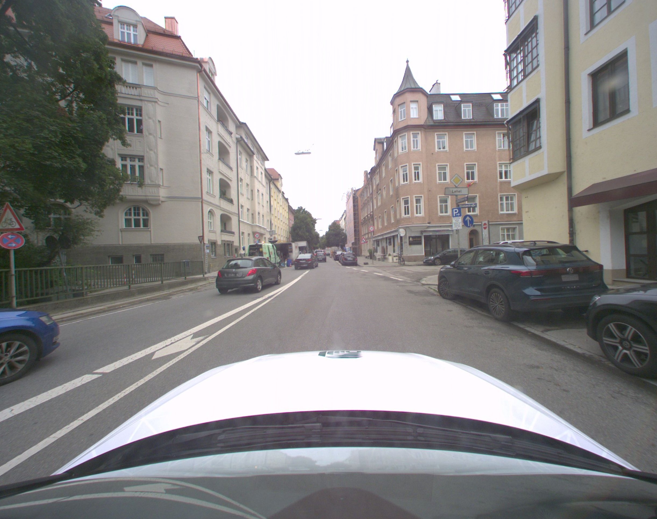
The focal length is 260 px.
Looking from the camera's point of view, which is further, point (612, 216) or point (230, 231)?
point (230, 231)

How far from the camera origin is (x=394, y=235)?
33.5 metres

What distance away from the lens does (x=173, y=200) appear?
2251 centimetres

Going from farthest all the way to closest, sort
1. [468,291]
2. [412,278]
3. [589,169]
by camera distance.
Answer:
[412,278]
[589,169]
[468,291]

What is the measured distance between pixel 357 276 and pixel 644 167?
11945 mm

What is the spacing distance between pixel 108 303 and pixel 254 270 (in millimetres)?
4831

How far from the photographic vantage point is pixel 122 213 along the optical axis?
21.6 meters

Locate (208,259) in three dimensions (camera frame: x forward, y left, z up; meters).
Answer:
(24.46, 10.98, -0.03)

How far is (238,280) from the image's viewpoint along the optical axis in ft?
33.3

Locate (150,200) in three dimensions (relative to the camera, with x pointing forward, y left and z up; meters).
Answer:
(21.55, 14.45, 4.79)

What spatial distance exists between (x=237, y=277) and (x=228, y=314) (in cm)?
357

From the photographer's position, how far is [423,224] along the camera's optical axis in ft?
86.9

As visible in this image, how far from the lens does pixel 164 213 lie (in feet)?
73.4

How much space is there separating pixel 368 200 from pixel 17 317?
48.4 meters

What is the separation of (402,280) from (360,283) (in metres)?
2.39

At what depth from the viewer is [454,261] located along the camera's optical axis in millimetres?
7598

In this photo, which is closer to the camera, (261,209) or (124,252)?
(124,252)

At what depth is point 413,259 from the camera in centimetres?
2714

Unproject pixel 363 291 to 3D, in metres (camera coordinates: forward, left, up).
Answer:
(10.19, -1.36, -1.22)

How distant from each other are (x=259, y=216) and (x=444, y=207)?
1086 inches

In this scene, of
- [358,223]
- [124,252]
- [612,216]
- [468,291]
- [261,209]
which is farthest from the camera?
[358,223]

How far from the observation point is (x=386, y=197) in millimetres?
35270
